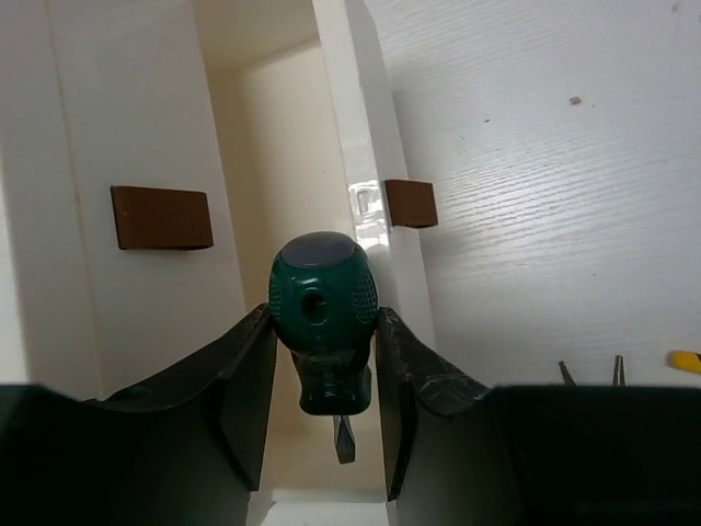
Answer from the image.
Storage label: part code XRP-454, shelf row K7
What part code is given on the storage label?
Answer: XRP-454
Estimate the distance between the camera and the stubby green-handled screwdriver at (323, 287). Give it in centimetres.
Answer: The stubby green-handled screwdriver at (323, 287) appears at a camera distance of 12.6 centimeters.
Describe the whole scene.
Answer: A dark gripper holds a stubby screwdriver with a green handle above an empty-looking white drawer. Brown tabs stick out from the white unit and the drawer front. To the right is a pale surface with a few small specks, two metal tips and part of something yellow.
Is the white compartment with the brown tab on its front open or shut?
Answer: Open
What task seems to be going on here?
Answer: A gripper seems to be putting a stubby screwdriver into a drawer or taking it out.
